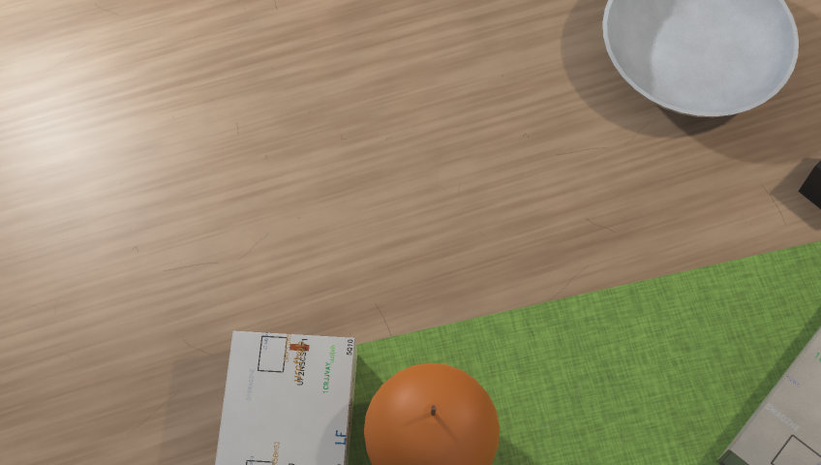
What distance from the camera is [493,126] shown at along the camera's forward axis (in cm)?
76.8

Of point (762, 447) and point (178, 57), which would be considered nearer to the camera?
point (762, 447)

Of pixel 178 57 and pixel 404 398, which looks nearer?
pixel 404 398

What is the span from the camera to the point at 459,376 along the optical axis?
2.064 feet

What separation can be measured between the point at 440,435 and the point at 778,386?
20.3 cm

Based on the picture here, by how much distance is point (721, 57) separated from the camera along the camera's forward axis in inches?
31.02

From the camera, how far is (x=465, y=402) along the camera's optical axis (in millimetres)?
616

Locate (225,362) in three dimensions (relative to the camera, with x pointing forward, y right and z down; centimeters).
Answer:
(69.6, -11.2, 7.9)

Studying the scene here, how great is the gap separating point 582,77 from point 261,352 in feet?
0.96

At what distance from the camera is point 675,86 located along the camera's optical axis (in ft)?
2.55

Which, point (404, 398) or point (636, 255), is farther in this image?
point (636, 255)

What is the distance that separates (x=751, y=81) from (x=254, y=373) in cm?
38.4

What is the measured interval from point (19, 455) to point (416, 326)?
0.24 metres

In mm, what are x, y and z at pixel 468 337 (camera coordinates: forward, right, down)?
(701, 35, 64)

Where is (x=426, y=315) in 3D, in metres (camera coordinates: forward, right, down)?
(0.710, 0.010, 0.051)

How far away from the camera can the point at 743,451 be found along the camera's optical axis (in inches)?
25.27

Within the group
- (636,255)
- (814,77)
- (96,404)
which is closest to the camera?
(96,404)

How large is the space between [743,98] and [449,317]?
0.814 feet

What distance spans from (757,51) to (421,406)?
0.36 metres

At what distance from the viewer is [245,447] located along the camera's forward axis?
642 millimetres

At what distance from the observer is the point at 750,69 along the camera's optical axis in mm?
781

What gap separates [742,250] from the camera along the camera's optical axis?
2.395 feet

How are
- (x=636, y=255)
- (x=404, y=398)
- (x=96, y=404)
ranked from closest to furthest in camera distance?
(x=404, y=398) < (x=96, y=404) < (x=636, y=255)
